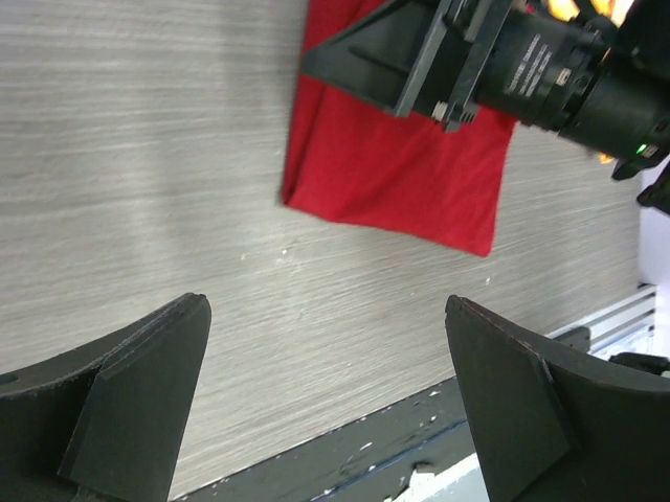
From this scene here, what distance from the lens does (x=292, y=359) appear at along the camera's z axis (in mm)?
347

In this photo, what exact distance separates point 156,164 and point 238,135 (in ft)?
0.202

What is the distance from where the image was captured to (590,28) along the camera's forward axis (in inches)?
8.77

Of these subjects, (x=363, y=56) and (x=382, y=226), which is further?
(x=382, y=226)

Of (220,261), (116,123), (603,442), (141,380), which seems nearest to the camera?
(603,442)

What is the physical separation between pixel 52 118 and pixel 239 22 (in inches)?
5.51

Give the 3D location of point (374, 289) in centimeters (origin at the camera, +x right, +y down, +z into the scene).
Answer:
(3.5, 3.3, 38.1)

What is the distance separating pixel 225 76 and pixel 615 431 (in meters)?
0.302

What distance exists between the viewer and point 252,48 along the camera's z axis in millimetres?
299

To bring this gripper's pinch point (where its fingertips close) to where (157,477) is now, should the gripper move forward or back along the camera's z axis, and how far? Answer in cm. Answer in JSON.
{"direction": "back", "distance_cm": 4.4}

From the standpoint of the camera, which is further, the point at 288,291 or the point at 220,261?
the point at 288,291

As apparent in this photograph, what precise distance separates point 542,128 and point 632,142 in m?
0.046

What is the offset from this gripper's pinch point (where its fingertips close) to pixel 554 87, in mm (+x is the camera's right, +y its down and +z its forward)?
(122, -109, 73)

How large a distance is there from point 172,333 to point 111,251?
0.611ft

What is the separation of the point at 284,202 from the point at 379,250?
0.105m

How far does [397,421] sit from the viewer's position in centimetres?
41.6

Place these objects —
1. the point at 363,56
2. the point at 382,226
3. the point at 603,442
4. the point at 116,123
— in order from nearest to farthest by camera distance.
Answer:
the point at 603,442
the point at 363,56
the point at 116,123
the point at 382,226

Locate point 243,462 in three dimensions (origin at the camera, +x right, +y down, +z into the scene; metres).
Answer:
(-0.076, 0.172, 0.334)

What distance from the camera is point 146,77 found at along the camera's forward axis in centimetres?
26.6

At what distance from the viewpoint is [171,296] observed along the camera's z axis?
0.291 metres

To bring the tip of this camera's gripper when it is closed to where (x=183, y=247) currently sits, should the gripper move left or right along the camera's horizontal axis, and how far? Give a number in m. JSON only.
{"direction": "left", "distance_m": 0.105}

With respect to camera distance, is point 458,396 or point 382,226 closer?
point 382,226

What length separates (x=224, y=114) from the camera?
0.295 metres

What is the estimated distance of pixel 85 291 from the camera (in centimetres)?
26.3

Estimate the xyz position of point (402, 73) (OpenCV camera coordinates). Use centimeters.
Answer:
(3.6, -9.8, 22.3)

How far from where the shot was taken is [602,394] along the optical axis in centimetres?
6.4

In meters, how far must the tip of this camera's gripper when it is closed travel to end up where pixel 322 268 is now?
0.202
